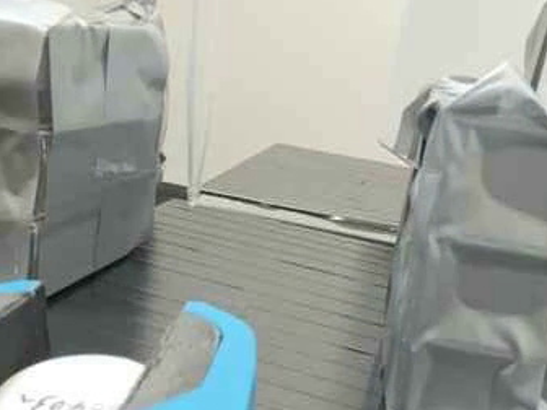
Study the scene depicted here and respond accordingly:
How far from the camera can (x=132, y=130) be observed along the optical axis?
0.334 metres

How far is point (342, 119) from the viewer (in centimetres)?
105.6

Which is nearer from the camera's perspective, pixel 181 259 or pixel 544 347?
pixel 544 347

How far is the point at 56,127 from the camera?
10.95 inches

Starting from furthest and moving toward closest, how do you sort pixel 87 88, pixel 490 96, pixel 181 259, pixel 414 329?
pixel 181 259 → pixel 87 88 → pixel 414 329 → pixel 490 96

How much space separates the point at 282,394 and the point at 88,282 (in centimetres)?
12.0

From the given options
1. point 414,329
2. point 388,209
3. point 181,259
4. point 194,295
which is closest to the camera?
point 414,329

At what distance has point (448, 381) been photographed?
22.5cm

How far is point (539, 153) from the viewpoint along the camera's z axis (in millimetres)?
205

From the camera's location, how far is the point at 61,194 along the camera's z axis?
0.290m

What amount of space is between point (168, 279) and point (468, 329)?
0.166 m

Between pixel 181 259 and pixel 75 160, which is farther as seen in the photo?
pixel 181 259

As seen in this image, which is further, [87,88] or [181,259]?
[181,259]

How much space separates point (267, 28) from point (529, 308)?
0.904m

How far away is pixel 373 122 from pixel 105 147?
2.510ft

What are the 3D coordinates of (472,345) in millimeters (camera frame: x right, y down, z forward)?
(64, 45, 222)

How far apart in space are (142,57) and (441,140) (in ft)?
0.571

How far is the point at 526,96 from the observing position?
7.90 inches

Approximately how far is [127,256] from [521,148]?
0.722 ft

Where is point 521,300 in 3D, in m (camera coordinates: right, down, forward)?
(0.078, 0.030, 0.216)

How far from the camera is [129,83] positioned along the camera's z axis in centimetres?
32.6

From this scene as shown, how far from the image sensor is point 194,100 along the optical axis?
248 millimetres

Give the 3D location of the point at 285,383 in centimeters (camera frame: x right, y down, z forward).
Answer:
(0.4, 6.6, 25.8)
